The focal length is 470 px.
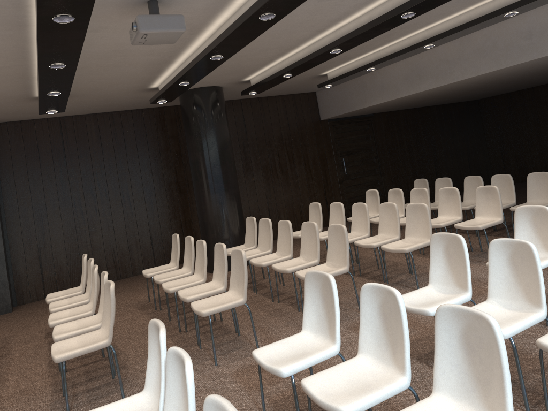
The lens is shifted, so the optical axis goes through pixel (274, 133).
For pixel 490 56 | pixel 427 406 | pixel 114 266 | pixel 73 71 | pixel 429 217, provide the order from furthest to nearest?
pixel 114 266
pixel 490 56
pixel 429 217
pixel 73 71
pixel 427 406

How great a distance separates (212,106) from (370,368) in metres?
5.94

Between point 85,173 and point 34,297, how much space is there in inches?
89.4

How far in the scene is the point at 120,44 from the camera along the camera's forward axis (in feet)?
16.0

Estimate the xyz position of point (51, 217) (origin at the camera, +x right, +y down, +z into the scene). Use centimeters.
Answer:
(-395, 150, 834)

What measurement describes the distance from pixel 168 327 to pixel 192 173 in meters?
3.13

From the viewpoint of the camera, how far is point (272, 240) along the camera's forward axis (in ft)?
21.6

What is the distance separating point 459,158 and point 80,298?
415 inches

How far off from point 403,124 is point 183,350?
10.8m

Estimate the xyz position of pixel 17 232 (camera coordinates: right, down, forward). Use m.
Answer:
(-4.42, 1.71, 8.08)

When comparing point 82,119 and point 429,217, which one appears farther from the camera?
point 82,119

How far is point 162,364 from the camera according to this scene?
2.50 meters

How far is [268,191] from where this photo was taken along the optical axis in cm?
1028

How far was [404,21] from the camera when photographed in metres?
4.94

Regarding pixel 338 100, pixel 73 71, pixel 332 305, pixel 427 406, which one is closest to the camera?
pixel 427 406

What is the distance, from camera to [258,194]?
1017 cm

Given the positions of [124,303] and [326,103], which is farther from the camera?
[326,103]

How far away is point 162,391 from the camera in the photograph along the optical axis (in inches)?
97.2

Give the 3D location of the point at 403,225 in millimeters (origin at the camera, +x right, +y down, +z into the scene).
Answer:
(1952, 1383, 7054)

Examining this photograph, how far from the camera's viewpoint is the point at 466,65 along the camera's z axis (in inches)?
287

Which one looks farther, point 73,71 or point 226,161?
point 226,161

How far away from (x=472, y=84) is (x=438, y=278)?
548 cm

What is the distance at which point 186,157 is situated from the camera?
9.56 meters
